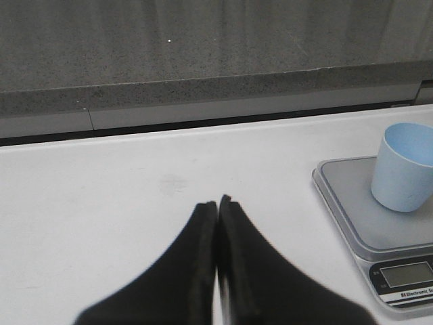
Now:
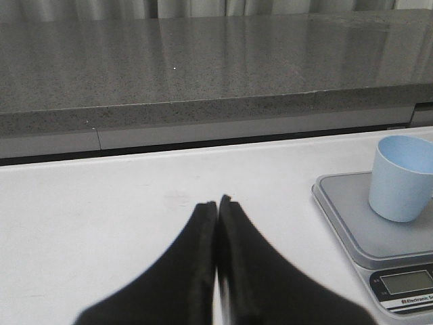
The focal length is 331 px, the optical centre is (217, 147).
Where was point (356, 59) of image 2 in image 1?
[362, 31]
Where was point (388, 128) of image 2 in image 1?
[392, 106]
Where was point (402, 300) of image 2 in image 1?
[401, 294]
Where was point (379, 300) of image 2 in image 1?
[378, 294]
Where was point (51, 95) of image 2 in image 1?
[38, 73]
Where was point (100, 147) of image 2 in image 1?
[92, 127]
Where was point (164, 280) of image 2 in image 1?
on the gripper
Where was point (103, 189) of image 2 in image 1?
[97, 173]
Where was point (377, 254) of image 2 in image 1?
[377, 247]
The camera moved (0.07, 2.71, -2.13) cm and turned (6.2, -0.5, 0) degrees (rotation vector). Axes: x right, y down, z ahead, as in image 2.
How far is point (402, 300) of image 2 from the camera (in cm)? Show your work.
Same point in image 1: (401, 294)
Lens distortion: small
Without the rotation = (401, 294) rotated by (-6.2, 0.5, 0) degrees = (415, 340)
Disparity in y = 340 - 300 = 40 px
Pixels from centre = 340 - 147 = 193 px
Depth = (focal length · move down - pixels from centre · move ahead) / disparity = (331 · 2.71 - 193 · (-2.13)) / 40 = (897.01 - (-411.09)) / 40 = 1308.1 / 40 = 32.7 cm
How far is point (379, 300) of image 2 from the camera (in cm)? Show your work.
Same point in image 1: (378, 294)
Lens distortion: small
Without the rotation = (378, 294) rotated by (-6.2, 0.5, 0) degrees = (391, 340)
Disparity in y = 340 - 300 = 40 px
Pixels from centre = 340 - 147 = 193 px
Depth = (focal length · move down - pixels from centre · move ahead) / disparity = (331 · 2.71 - 193 · (-2.13)) / 40 = (897.01 - (-411.09)) / 40 = 1308.1 / 40 = 32.7 cm
